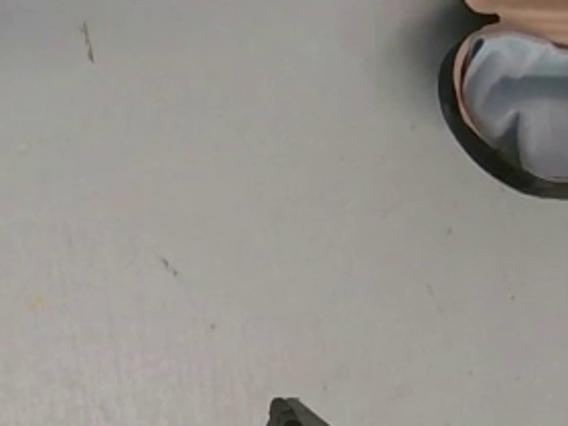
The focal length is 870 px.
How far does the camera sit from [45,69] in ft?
0.780

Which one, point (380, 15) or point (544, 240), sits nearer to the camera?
point (380, 15)

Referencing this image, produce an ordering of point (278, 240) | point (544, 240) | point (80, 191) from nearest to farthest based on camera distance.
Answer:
point (80, 191), point (278, 240), point (544, 240)

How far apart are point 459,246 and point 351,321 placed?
0.049 meters

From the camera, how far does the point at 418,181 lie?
0.311m

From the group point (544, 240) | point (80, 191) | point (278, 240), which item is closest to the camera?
point (80, 191)

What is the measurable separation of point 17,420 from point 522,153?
0.573 ft

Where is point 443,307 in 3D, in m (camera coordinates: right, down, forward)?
(0.056, 0.035, 0.326)

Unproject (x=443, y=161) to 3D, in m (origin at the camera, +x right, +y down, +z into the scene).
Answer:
(0.053, -0.017, 0.315)

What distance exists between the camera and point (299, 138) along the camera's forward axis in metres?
0.283

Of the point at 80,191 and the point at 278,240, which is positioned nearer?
the point at 80,191

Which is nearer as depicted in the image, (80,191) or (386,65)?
(80,191)

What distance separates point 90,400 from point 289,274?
7.7 cm

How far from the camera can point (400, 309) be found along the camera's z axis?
0.316 meters

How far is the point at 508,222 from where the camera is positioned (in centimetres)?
33.5

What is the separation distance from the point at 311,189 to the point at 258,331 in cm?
4.9

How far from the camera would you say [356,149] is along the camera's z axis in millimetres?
295

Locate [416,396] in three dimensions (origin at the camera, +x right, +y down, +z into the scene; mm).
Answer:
(48, 68, 326)

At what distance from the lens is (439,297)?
1.062 feet

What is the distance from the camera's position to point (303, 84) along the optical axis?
0.281 metres

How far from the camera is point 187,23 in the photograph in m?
0.258

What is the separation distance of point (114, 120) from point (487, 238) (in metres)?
0.150

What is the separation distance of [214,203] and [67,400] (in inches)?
2.96
